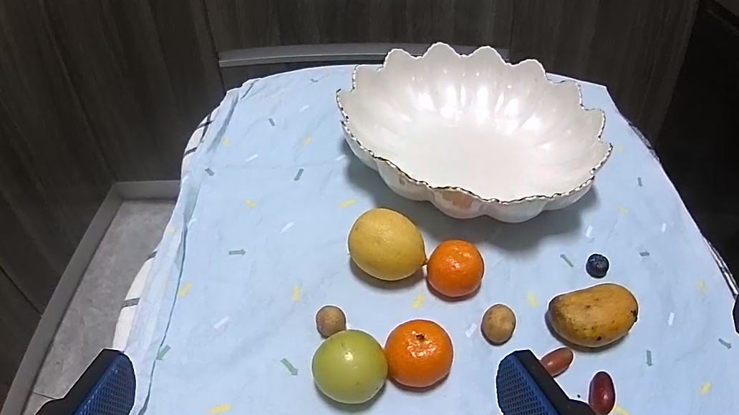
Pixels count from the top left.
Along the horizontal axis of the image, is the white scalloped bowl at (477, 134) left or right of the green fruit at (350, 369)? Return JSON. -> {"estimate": "right"}
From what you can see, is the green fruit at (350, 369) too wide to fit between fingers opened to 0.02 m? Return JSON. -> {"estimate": true}
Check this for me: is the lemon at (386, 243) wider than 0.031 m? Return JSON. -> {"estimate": true}
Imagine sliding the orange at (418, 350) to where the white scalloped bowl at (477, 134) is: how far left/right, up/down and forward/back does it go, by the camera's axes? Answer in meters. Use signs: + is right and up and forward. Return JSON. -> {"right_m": 0.12, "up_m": 0.19, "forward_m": 0.21}
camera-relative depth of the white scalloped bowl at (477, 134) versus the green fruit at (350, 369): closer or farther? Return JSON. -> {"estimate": "farther"}
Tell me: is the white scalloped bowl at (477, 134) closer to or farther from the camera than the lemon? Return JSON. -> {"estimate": "farther"}
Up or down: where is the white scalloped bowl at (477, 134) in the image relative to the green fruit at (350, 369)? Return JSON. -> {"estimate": "up"}
